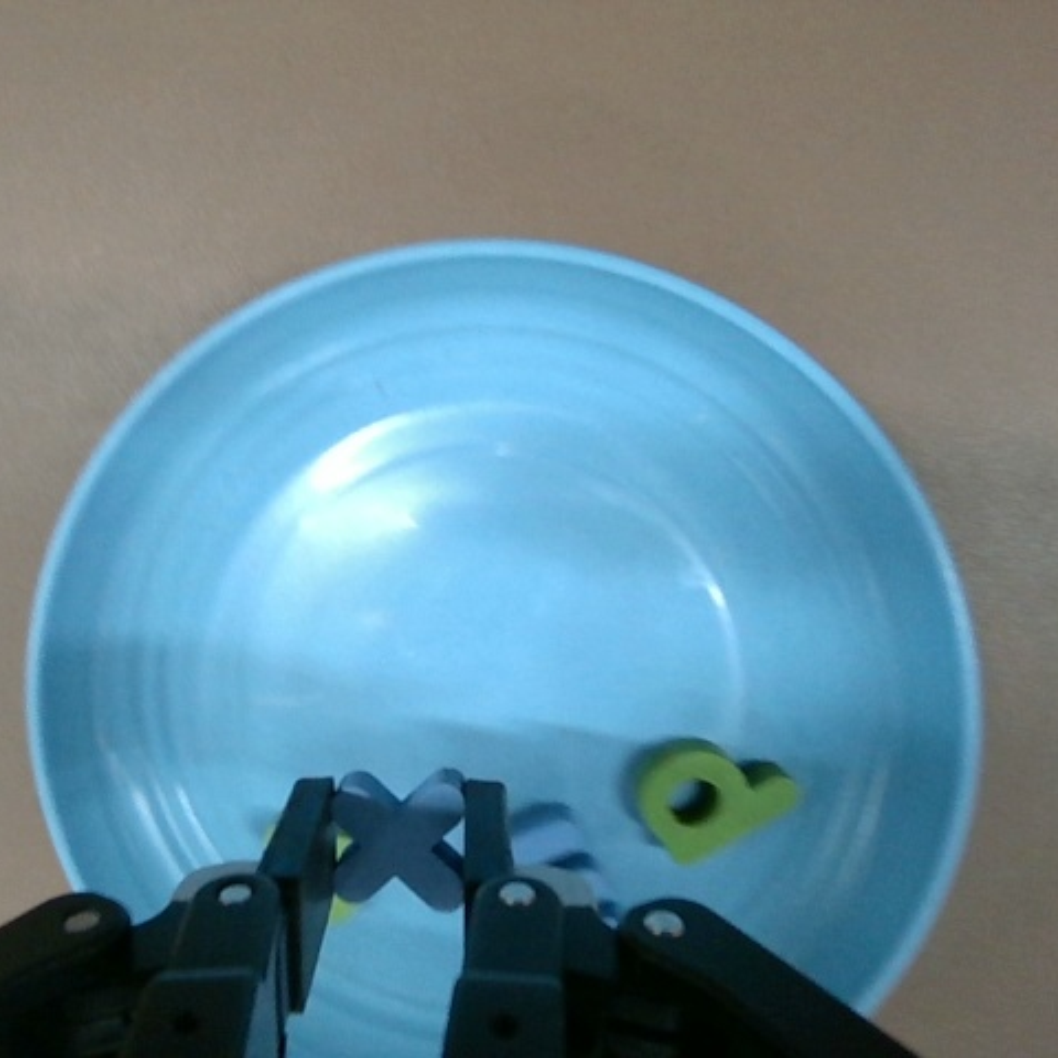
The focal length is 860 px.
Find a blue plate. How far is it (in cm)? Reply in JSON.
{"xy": [510, 512], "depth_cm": 19.6}
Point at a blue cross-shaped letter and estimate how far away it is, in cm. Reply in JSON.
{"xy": [395, 836], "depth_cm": 14.9}
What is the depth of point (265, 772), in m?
0.207
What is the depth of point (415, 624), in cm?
20.1
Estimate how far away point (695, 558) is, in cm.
19.3
